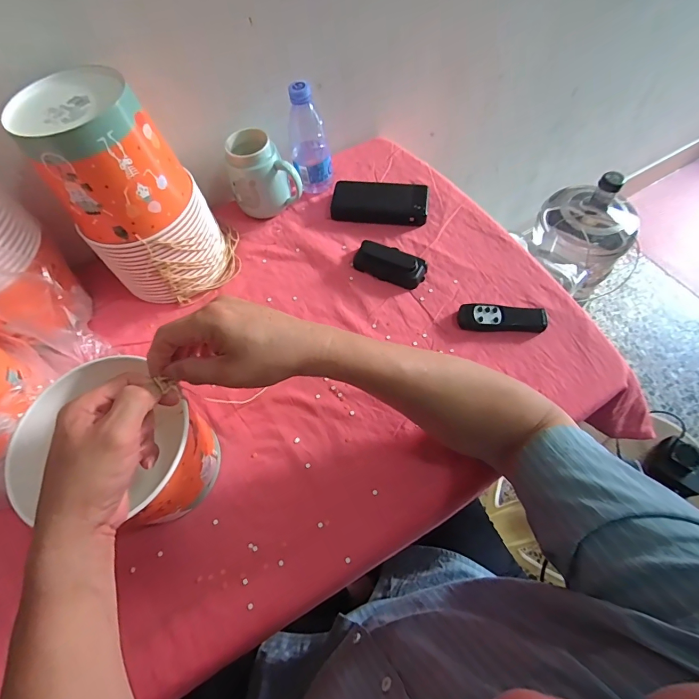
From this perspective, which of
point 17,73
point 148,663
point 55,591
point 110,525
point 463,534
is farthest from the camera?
point 463,534

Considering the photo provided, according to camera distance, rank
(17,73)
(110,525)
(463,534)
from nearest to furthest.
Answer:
(110,525), (17,73), (463,534)

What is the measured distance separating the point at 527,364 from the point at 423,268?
19.7 cm

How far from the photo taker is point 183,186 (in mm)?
514

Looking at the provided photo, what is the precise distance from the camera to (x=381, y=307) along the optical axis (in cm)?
56.6

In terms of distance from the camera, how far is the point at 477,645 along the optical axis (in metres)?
0.32

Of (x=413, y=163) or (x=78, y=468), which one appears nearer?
(x=78, y=468)

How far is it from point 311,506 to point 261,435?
0.11 meters

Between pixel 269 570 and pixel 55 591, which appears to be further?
pixel 269 570

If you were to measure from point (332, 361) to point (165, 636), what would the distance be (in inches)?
13.00

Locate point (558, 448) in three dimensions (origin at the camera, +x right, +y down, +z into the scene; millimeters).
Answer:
(185, 88, 346)

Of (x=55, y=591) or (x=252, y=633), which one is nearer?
(x=55, y=591)

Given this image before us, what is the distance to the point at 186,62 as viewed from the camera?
514 millimetres

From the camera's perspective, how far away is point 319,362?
0.34 meters

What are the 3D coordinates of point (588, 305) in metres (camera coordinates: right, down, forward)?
(0.909, -0.167, 1.484)

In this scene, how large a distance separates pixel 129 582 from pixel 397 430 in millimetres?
336

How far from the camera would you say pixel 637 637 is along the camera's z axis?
0.23 meters

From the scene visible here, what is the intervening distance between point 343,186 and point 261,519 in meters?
0.51

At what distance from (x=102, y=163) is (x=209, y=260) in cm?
18.9

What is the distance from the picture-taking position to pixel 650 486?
1.013ft

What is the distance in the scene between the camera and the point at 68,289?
54.0cm

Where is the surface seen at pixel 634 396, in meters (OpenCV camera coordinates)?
(0.399, 0.066, 0.547)

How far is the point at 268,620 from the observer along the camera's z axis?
0.40 metres
